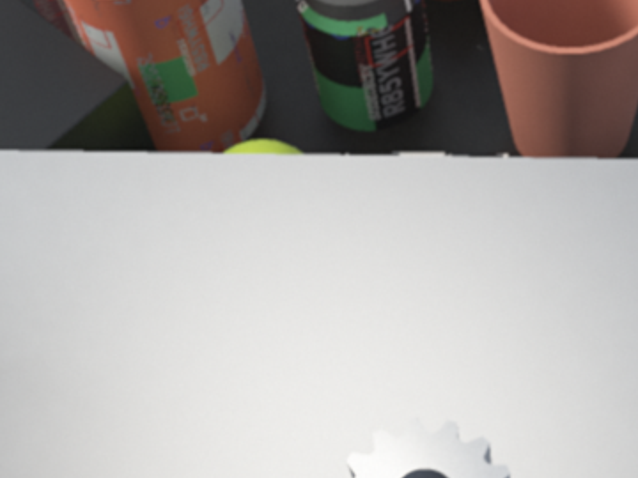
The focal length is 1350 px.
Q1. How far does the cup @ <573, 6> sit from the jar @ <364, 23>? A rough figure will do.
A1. Approx. 11 cm

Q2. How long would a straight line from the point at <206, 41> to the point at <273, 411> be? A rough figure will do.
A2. Approx. 38 cm

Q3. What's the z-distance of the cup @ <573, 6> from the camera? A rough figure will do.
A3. Approx. 69 cm

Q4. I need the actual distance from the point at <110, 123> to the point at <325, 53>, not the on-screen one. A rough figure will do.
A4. Approx. 11 cm

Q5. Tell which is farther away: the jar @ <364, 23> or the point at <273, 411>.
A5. The jar @ <364, 23>

